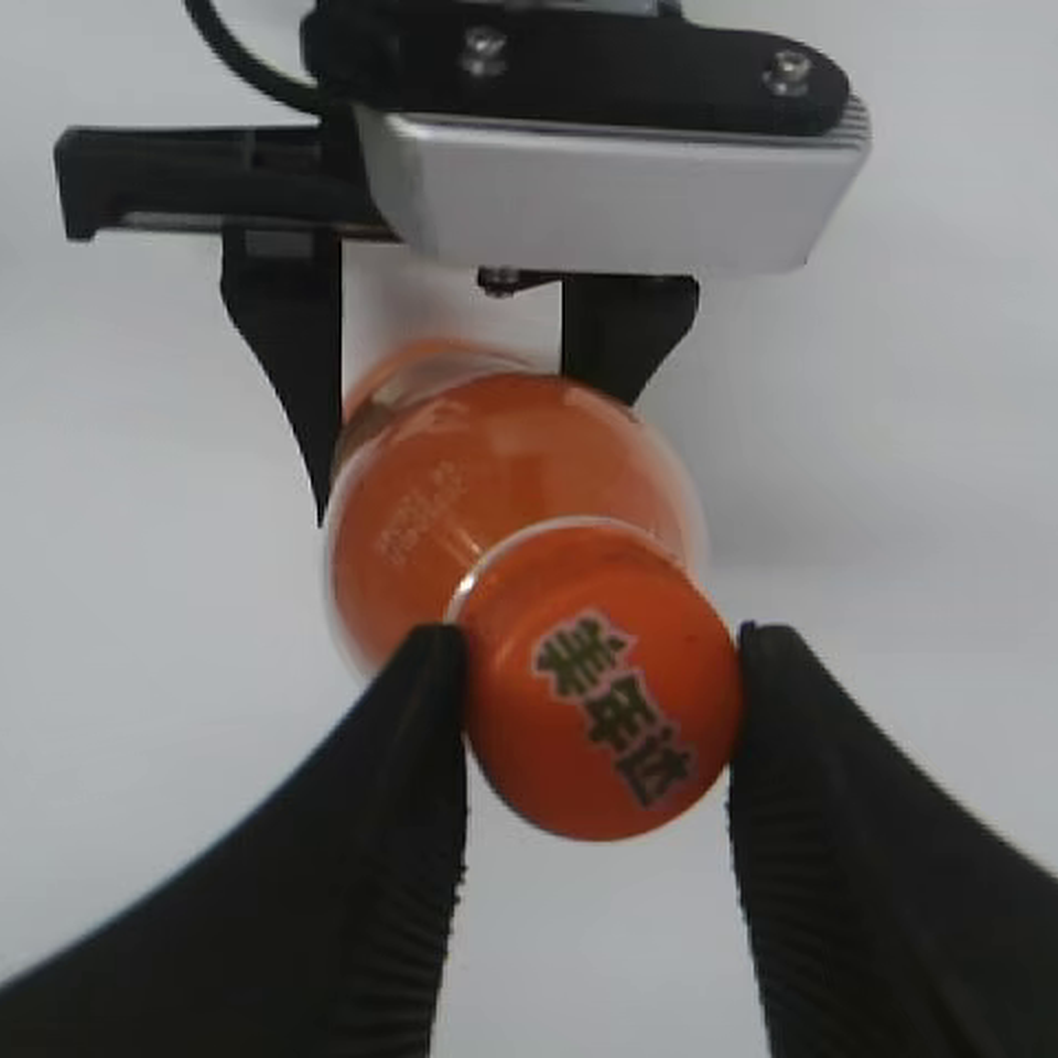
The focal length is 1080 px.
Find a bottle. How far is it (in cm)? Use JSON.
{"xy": [510, 505], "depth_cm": 14.2}
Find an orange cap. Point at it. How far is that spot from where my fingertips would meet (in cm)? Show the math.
Where the fingertips would meet: pixel (605, 715), depth ~ 12.1 cm
Orange cap: pixel (602, 706), depth ~ 11.0 cm
Ahead = object depth - fingertip depth = 11.0 - 12.1 = -1.1 cm
Right of the fingertips ~ 0.0 cm
Down from the fingertips ~ -0.3 cm
Straight-line distance = sqrt(ahead**2 + right**2 + down**2) = sqrt((-1.1)**2 + 0.0**2 + (-0.3)**2) = 1.1 cm
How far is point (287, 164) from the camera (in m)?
0.216
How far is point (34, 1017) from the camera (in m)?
0.059
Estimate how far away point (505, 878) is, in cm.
36.2
